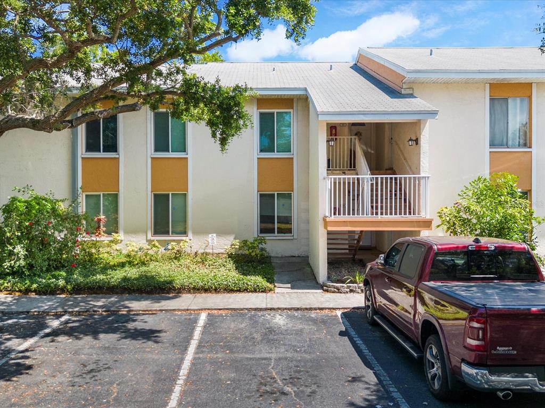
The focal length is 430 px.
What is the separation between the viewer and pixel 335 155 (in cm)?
1441

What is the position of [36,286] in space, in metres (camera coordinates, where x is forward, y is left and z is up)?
(10.30, 5.63, -1.97)

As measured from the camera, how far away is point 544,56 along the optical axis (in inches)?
595

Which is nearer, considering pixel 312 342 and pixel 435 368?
pixel 435 368

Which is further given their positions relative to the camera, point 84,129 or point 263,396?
point 84,129

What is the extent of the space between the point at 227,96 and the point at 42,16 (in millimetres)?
4218

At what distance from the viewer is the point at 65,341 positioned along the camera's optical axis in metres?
7.18

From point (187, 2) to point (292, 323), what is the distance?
715cm

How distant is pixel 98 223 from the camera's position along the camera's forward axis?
13.8 metres

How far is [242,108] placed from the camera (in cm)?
1076

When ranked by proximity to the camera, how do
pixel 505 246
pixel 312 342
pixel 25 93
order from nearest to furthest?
pixel 505 246 → pixel 312 342 → pixel 25 93

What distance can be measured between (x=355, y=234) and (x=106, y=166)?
836 cm

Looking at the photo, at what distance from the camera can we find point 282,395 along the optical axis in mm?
5207

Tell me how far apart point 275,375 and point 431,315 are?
219cm

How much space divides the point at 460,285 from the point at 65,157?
12923 mm

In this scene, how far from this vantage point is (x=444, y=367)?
15.8 feet

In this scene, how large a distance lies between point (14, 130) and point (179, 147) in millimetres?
5258

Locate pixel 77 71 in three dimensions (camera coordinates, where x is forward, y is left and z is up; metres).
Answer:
(11.84, 5.35, 3.64)

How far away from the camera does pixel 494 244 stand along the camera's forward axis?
5.94m

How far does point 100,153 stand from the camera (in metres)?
14.2

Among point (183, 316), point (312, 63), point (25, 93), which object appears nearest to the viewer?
point (183, 316)

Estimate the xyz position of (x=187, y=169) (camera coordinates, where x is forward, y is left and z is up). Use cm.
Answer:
(1426, 283, 115)

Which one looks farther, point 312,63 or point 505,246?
point 312,63
